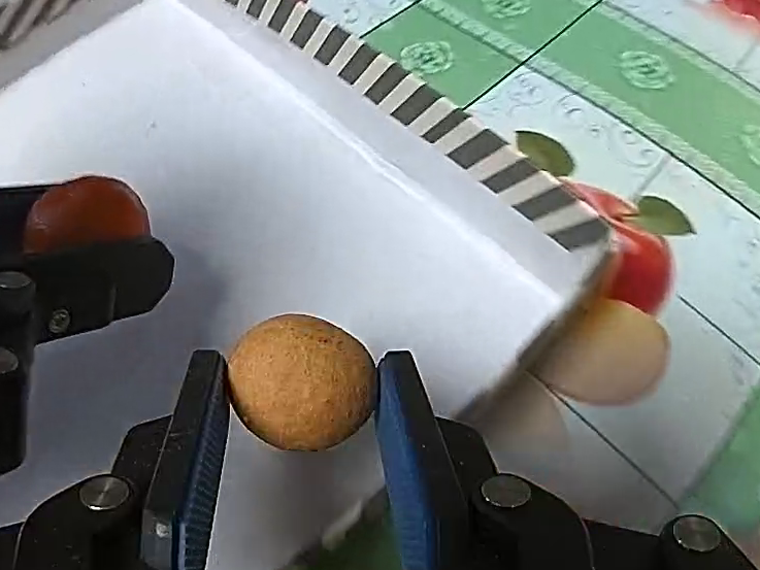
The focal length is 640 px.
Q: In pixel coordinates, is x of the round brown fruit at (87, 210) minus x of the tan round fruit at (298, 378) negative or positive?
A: negative
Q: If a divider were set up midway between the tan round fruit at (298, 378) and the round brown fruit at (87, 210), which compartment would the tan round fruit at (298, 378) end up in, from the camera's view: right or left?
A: right
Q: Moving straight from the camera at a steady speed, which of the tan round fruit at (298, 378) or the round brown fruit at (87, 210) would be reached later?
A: the round brown fruit
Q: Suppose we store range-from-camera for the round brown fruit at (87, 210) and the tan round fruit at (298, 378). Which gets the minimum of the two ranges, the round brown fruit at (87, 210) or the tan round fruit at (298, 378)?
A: the tan round fruit
